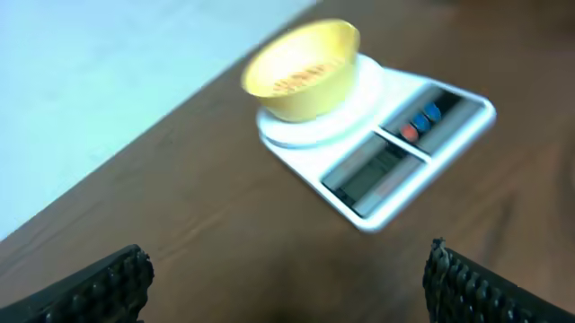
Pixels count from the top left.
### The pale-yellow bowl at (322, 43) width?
about 0.115 meters

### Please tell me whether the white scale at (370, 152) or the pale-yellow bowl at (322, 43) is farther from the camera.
the pale-yellow bowl

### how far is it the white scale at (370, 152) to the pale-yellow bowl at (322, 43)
about 0.143 meters

